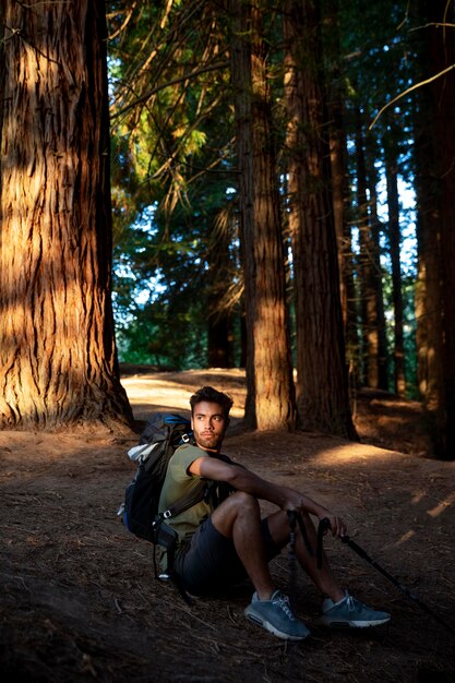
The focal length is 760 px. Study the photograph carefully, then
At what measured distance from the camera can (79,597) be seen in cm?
404

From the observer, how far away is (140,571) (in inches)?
190

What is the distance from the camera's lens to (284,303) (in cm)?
1059

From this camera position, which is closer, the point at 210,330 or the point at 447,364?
the point at 447,364

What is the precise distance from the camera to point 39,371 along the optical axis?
800 cm

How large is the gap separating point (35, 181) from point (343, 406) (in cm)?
611

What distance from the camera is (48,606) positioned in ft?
11.8

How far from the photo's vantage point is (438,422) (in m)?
15.7

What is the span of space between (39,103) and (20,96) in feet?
0.77

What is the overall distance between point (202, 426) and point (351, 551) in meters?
2.55

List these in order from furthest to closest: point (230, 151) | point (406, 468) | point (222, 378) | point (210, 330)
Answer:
point (210, 330) → point (222, 378) → point (230, 151) → point (406, 468)

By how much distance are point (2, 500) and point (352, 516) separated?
318 cm

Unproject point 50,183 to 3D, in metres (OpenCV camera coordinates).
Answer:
(-1.88, -1.68, 8.12)

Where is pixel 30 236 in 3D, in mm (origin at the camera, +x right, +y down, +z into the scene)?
(-2081, -1110, 8055)

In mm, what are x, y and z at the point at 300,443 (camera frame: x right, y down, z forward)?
(936, 1307, 9789)

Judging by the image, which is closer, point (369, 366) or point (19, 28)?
point (19, 28)

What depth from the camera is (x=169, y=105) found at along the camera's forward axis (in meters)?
13.9

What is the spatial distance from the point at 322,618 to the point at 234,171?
7434 mm

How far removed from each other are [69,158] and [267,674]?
6.10 meters

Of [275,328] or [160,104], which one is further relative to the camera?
[160,104]

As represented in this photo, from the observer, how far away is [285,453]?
924 centimetres

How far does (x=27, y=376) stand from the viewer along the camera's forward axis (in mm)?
7984

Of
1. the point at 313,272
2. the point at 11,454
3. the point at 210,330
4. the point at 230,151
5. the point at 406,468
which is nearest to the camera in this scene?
the point at 11,454
